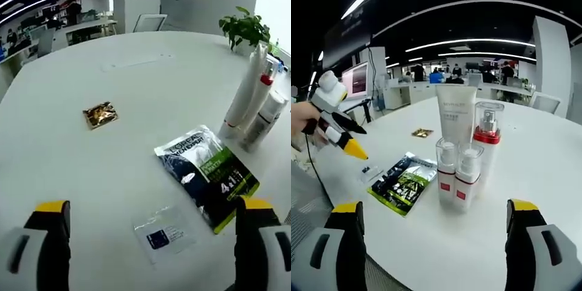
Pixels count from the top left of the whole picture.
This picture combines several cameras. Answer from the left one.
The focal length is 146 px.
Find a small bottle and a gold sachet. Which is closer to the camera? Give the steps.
Small bottle: pixel (266, 117), depth ≈ 16.9 cm
Gold sachet: pixel (99, 114), depth ≈ 28.9 cm
Comparison: 16.9 < 28.9
Closer: small bottle
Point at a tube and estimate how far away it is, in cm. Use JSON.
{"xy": [244, 96], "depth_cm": 18.2}
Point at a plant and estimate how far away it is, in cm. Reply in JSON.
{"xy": [243, 30], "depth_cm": 55.6}
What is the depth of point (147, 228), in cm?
15.8
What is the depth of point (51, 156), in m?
0.22
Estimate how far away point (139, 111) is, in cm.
29.8
